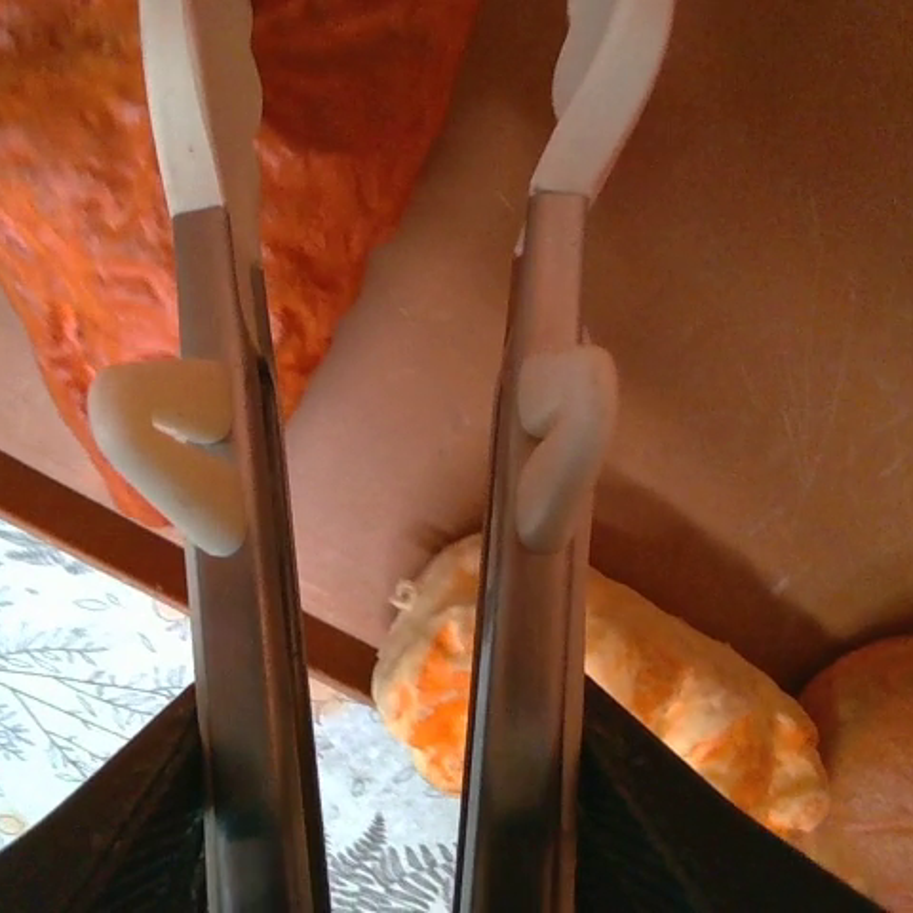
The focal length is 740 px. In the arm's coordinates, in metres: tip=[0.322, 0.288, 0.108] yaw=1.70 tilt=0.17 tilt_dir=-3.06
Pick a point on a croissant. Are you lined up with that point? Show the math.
Croissant: pixel (46, 153)
Where the gripper would land: (379, 482)
Error right in the picture ~ -0.054 m
Error up in the picture ~ 0.074 m
Picture right, in the arm's axes = (cos(yaw), sin(yaw)) = (cos(1.70), sin(1.70)) = (-0.129, 0.992)
Picture up, in the arm's axes = (-sin(yaw), cos(yaw)) = (-0.992, -0.129)
Move = error right * picture right + error up * picture up = -0.054 * (-0.129, 0.992) + 0.074 * (-0.992, -0.129) = (-0.066, -0.063) m
Goal = tip + move = (0.322, 0.288) + (-0.066, -0.063) = (0.256, 0.225) m
Distance to move = sqrt((-0.066)**2 + (-0.063)**2) = 0.091 m
Lined up (within 0.02 m)? 0.091 >= 0.02, so no
